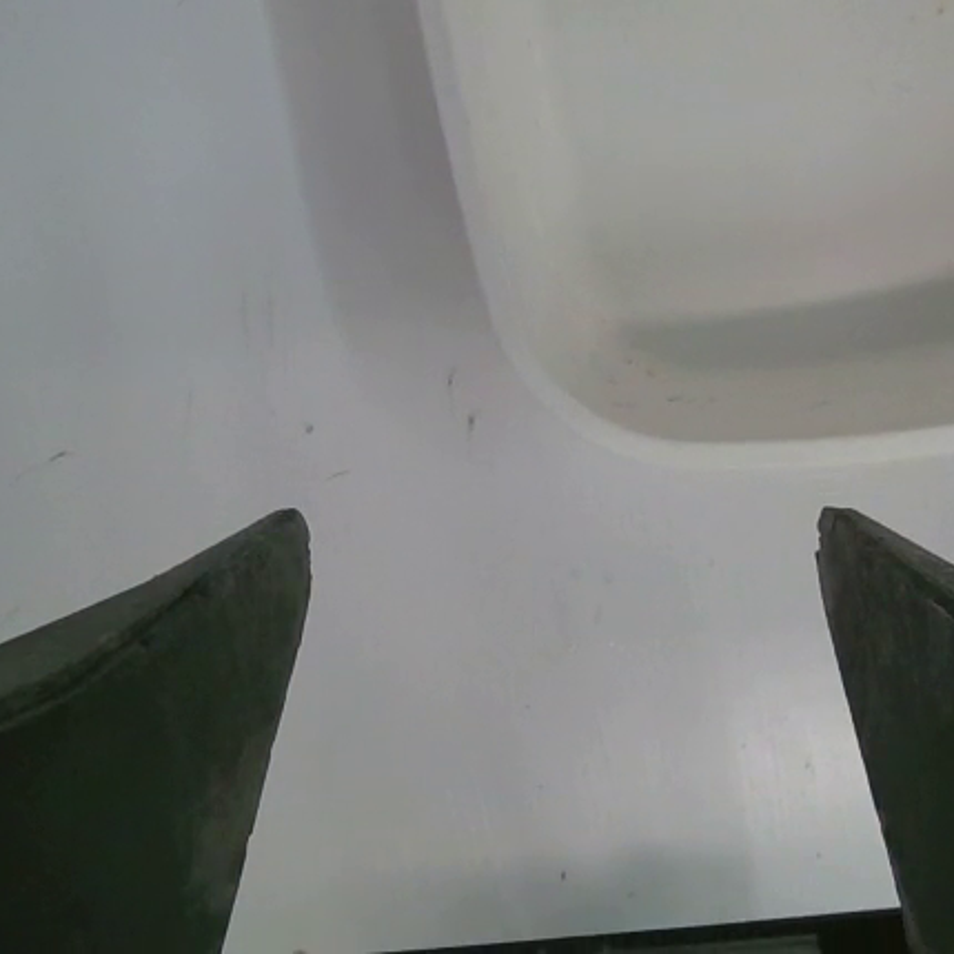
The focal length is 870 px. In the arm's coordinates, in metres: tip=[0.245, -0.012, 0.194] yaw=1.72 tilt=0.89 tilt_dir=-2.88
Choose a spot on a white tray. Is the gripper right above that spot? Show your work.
White tray: pixel (857, 176)
Spot straight below the gripper: (635, 475)
Offset right in the image ≈ 0.083 m
Offset up in the image ≈ 0.108 m
Image right, in the arm's axes = (cos(yaw), sin(yaw)) = (cos(1.72), sin(1.72)) = (-0.149, 0.989)
Image up, in the arm's axes = (-sin(yaw), cos(yaw)) = (-0.989, -0.149)
Move = offset right * image right + offset up * image up = 0.083 * (-0.149, 0.989) + 0.108 * (-0.989, -0.149) = (-0.119, 0.066) m
Target = tip + move = (0.245, -0.012) + (-0.119, 0.066) = (0.126, 0.054) m
Length of the move = sqrt((-0.119)^2 + 0.066^2) = 0.136 m
Lined up (within 0.02 m)? 0.136 >= 0.02, so no
